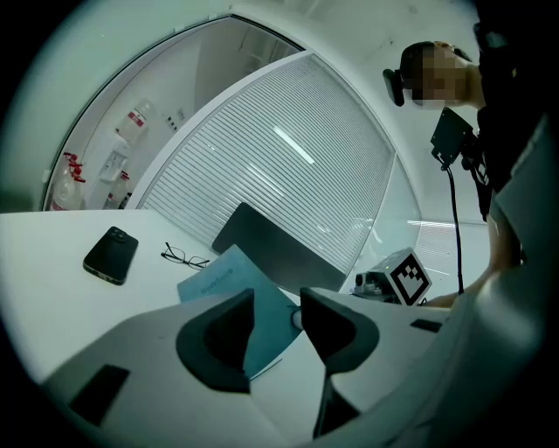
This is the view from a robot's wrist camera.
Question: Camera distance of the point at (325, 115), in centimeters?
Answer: 70.2 centimeters

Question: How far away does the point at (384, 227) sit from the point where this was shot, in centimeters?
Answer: 93.7 centimeters

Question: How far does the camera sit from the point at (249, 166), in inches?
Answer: 22.7 inches

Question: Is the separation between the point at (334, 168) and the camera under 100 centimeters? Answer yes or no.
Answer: yes

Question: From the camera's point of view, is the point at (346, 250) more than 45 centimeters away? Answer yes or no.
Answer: yes

